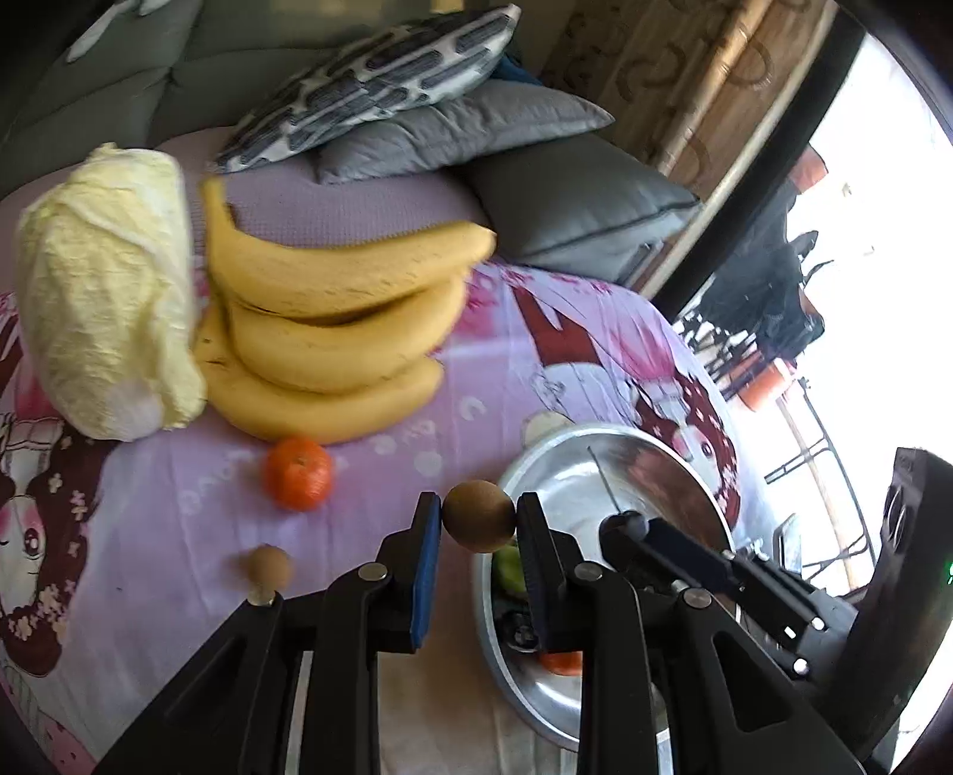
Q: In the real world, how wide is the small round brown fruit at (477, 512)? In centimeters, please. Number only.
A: 2.7
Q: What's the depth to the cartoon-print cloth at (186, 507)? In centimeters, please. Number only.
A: 15.4
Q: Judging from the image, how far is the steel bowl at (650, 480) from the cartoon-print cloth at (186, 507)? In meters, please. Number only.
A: 0.331
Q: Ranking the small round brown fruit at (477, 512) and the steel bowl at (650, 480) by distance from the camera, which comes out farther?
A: steel bowl
